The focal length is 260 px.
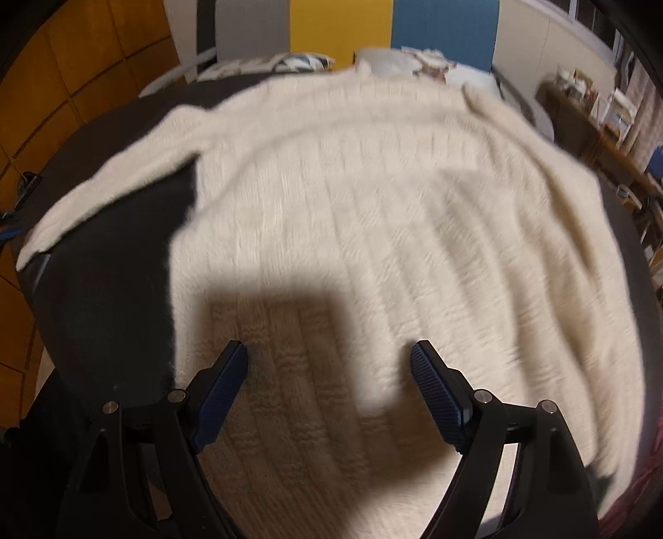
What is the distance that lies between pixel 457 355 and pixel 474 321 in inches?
0.81

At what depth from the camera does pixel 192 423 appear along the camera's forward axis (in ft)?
0.210

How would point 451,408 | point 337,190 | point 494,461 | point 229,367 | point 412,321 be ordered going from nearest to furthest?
point 494,461 → point 451,408 → point 229,367 → point 412,321 → point 337,190

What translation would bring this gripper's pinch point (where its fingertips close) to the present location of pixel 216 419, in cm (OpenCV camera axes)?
(-4.1, 1.6, -5.1)

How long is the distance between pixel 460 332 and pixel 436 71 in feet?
2.465

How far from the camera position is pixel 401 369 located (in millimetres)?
115

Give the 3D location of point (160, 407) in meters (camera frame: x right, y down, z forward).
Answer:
(-0.057, 0.045, 0.065)

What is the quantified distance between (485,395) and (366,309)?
0.073 meters

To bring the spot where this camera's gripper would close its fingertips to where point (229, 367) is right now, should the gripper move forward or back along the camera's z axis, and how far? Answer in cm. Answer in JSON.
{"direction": "back", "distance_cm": 3.0}

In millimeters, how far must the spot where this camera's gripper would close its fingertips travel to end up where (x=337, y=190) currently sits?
101

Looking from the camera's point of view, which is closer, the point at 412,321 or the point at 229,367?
the point at 229,367

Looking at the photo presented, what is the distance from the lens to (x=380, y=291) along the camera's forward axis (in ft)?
0.430

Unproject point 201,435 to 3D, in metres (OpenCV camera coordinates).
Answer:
(-0.040, 0.051, 0.063)

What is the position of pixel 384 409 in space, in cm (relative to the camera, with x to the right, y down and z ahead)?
(2.9, 6.4, 10.9)

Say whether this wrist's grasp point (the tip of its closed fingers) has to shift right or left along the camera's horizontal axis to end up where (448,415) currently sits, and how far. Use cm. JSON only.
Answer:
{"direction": "right", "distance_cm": 4.2}

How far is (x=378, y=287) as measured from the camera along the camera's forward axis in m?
0.132

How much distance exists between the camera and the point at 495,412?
6.1cm

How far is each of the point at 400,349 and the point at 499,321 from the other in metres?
0.060

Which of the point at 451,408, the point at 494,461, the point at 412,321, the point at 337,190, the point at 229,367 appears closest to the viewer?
the point at 494,461

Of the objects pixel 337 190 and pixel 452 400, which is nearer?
pixel 452 400

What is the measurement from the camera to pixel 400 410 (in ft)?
0.355

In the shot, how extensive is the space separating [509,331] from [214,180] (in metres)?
0.237

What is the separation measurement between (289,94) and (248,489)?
370 mm

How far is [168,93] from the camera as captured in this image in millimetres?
395

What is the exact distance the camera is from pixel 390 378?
11.5cm

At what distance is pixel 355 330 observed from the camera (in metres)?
0.125
